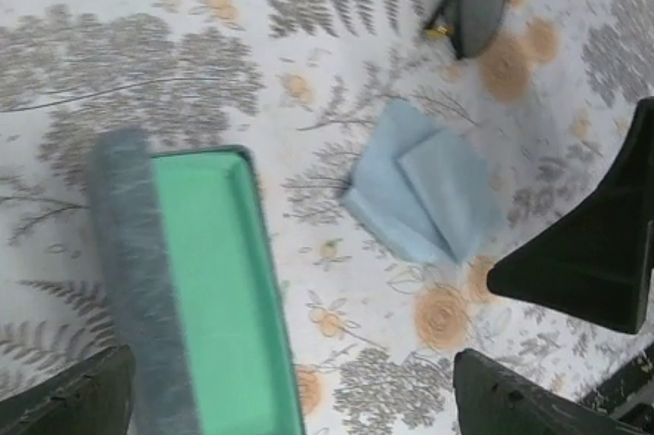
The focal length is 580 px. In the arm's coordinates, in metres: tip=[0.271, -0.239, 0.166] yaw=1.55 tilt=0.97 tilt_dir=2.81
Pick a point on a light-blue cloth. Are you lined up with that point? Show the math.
Light-blue cloth: at (419, 191)
Where the gripper would land if lowered vertically: (165, 333)
Offset right in the picture ≈ 0.147 m
Offset up in the picture ≈ 0.085 m
Picture right, in the arm's axes = (cos(yaw), sin(yaw)) = (cos(1.55), sin(1.55)) = (0.021, 1.000)
Picture up, in the arm's axes = (-sin(yaw), cos(yaw)) = (-1.000, 0.021)
Move = offset right × picture right + offset up × picture up = 0.147 × (0.021, 1.000) + 0.085 × (-1.000, 0.021) = (-0.082, 0.149) m
Goal = tip + move = (0.271, -0.239) + (-0.082, 0.149) = (0.189, -0.090) m
Length of the move = √((-0.082)² + 0.149²) = 0.170 m
Lined up (within 0.02 m)? 0.170 ≥ 0.02, so no
